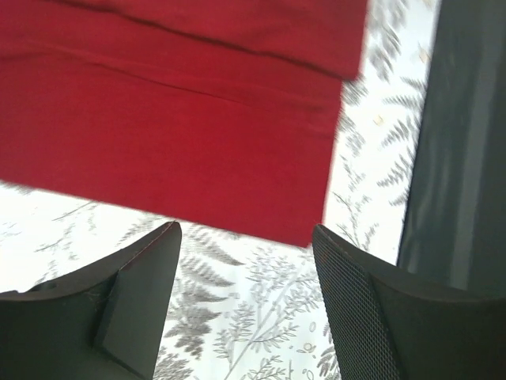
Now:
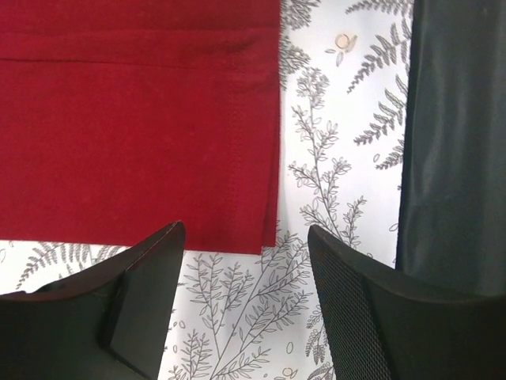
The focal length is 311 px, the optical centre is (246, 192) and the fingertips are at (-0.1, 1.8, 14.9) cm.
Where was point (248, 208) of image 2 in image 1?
[301, 215]
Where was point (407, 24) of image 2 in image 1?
[417, 118]
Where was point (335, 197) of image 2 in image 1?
[360, 219]
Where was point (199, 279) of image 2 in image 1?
[256, 262]
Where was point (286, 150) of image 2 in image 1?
[332, 181]
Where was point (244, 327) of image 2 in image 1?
[282, 305]
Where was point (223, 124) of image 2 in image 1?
[295, 155]
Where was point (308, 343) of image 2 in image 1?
[326, 326]
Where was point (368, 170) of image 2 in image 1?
[384, 204]
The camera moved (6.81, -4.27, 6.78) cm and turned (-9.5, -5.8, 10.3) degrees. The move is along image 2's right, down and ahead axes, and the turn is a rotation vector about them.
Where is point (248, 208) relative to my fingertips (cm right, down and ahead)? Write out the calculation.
Same point in image 1: (301, 215)
Lens distortion: small
Corrected for the turn = (301, 215) rotated by (9.5, 5.8, -10.3) degrees = (333, 150)
Shift in x = 333 − 248 = 85 px
Pixels from centre = 333 − 246 = 87 px
Depth = (focal length × move right − pixels from centre × move ahead) / shift = (311 × 6.81 − 87 × 6.78) / 85 = (2117.91 − 589.86) / 85 = 1528.05 / 85 = 18.0 cm
Right of the camera = (x − centre x) × depth / focal length = (248 − 246) × 18.0 / 311 = 0.1 cm
Down from the camera = (y − centre y) × depth / focal length = (208 − 192) × 18.0 / 311 = 0.9 cm
From the fingertips = (right, down, depth) − fingertips = (0.1, 0.9, 18.0) − (-0.1, 1.8, 14.9) = (0.2, -0.9, 3.1) cm
Would closing now pinch that exact spot? no
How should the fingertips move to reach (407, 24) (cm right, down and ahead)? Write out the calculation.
Same point in image 1: (417, 118)
Lens distortion: small
Corrected for the turn = (417, 118) rotated by (9.5, 5.8, -10.3) degrees = (450, 17)
Shift in x = 450 − 407 = 43 px
Pixels from centre = 450 − 246 = 204 px
Depth = (focal length × move right − pixels from centre × move ahead) / shift = (311 × 6.81 − 204 × 6.78) / 43 = (2117.91 − 1383.12) / 43 = 734.79 / 43 = 17.1 cm
Right of the camera ≈ 8.9 cm
Down from the camera ≈ -9.4 cm
From the fingertips = (right, down, depth) − fingertips = (8.9, -9.4, 17.1) − (-0.1, 1.8, 14.9) = (9.0, -11.2, 2.2) cm
Would closing now pinch that exact spot? no
